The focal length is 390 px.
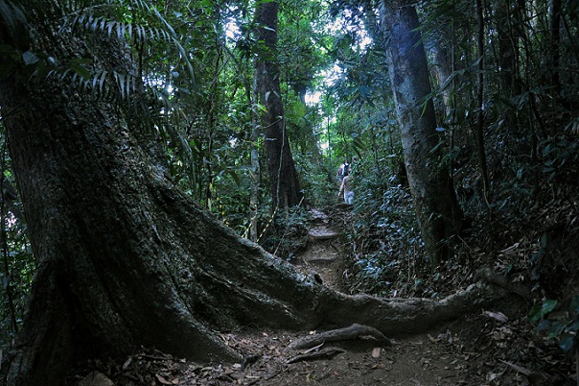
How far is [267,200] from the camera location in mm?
9414

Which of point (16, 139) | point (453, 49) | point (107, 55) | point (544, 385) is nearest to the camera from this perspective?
point (544, 385)

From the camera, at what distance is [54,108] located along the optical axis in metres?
2.82

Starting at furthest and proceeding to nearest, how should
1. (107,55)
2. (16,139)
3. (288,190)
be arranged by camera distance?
(288,190) > (107,55) > (16,139)

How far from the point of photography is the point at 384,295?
5.26 m

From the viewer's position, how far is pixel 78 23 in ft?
8.93

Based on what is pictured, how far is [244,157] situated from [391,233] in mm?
3225

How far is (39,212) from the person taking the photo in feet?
9.05

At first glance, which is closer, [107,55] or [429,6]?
[107,55]

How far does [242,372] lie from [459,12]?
369 cm

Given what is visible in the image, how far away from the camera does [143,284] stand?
2.91 m

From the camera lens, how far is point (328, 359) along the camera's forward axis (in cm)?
319

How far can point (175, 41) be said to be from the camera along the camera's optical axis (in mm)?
3125

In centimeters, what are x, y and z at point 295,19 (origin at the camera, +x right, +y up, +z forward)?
(18, 488, 1088)

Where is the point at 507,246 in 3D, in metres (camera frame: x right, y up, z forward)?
(2.09, -0.51, 3.71)

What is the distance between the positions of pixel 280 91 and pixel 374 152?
9.76ft

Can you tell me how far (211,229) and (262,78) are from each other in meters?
6.47

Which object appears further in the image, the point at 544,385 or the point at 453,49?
the point at 453,49

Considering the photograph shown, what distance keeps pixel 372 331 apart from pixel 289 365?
2.70ft

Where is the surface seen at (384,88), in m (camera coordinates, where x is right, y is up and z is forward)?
(1.56, 1.70, 6.32)

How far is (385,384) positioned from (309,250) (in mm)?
5355

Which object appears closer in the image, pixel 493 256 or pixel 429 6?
pixel 493 256

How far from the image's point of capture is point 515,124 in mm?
3936
